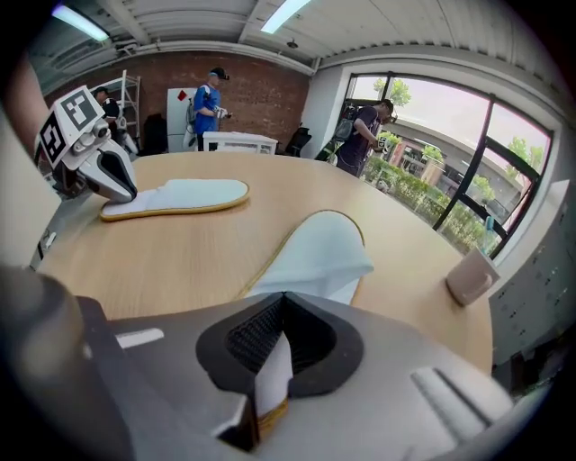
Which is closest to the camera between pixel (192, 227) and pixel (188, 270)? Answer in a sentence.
Pixel (188, 270) is nearer the lens.

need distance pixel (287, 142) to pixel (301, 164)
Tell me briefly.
Just about 328.6 cm.

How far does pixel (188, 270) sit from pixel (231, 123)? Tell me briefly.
349.1 cm

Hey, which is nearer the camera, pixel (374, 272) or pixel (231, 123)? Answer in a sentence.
Pixel (374, 272) is the nearer one.

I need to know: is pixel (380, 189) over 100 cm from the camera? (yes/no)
Yes.

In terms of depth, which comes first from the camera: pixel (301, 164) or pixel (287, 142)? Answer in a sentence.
Pixel (301, 164) is closest.

